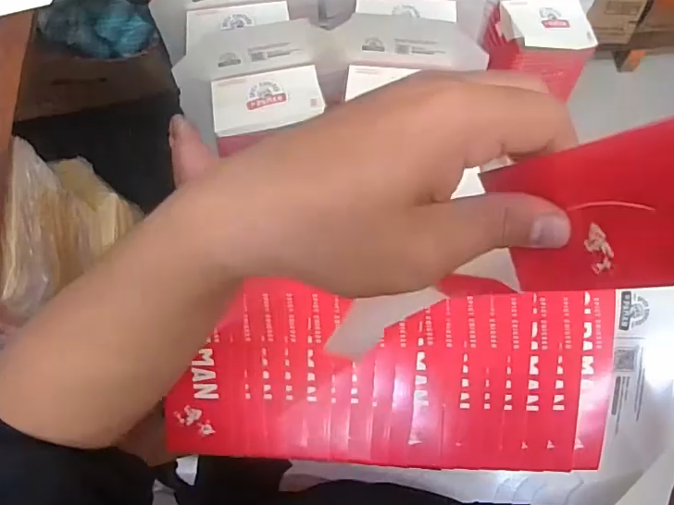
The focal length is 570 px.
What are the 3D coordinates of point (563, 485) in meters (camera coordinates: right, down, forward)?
(0.217, 0.229, 0.485)

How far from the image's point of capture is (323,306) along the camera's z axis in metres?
0.448

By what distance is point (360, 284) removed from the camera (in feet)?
0.626

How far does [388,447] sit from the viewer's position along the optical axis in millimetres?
419

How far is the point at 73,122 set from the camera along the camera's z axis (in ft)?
4.527

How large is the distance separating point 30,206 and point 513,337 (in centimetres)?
43.0

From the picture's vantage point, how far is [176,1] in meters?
0.879

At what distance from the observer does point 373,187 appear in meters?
0.177

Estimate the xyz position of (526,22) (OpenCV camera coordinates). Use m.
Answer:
(0.342, -0.387, 0.905)

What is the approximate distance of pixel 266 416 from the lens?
43.9cm

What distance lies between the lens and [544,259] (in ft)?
0.765

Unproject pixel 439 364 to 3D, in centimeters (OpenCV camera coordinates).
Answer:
(7.7, 8.6, 42.2)

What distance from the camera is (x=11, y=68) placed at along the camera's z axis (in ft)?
1.425
